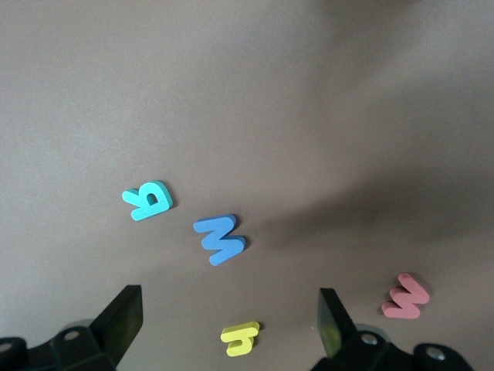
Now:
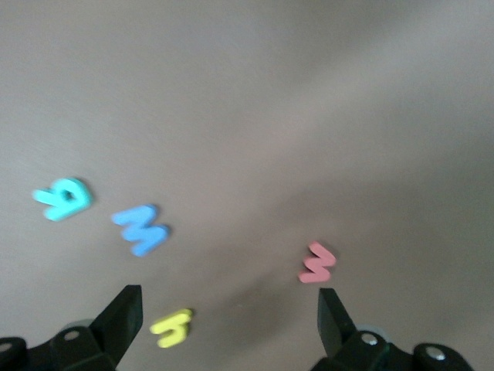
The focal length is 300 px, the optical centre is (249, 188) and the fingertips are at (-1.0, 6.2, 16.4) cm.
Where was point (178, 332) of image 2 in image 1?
[245, 344]
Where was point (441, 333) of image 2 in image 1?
out of view
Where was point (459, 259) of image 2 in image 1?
out of view
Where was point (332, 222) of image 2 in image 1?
[430, 255]
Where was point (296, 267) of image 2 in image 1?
[380, 299]
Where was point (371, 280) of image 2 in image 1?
[471, 326]
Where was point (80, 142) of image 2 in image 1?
[166, 145]
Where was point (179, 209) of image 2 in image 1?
[259, 220]
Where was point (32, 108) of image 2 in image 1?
[124, 108]
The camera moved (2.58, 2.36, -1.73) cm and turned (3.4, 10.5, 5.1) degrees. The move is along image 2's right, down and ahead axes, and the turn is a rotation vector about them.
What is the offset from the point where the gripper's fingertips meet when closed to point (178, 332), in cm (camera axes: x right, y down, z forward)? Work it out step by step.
In image 1: (245, 344)
Lens distortion: small
Corrected for the turn = (245, 344) rotated by (-3.4, -10.5, -5.1) degrees = (204, 372)
Parallax in y = 372 - 332 = 40 px
Pixels from centre = 372 - 188 = 184 px
Depth = (focal length · move down - pixels from centre · move ahead) / parallax = (300 · 2.36 - 184 · (-1.73)) / 40 = (708 - (-318.32)) / 40 = 1026.32 / 40 = 25.7 cm
Right of the camera = (x - centre x) · depth / focal length = (178 - 249) · 25.7 / 300 = -6.1 cm
Down from the camera = (y - centre y) · depth / focal length = (332 - 188) · 25.7 / 300 = 12.3 cm
From the fingertips = (right, down, depth) - fingertips = (-6.1, 12.3, 25.7) - (-1.0, 6.2, 16.4) = (-5.1, 6.1, 9.3) cm
Between the fingers? no
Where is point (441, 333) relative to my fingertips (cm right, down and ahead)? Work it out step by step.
In image 1: out of view, so can't triangulate
Depth ≈ 27.8 cm
Right of the camera ≈ 18.0 cm
Down from the camera ≈ 13.6 cm
From the fingertips = (right, down, depth) - fingertips = (18.0, 13.6, 27.8) - (-1.0, 6.2, 16.4) = (19.0, 7.4, 11.4) cm
Between the fingers? no
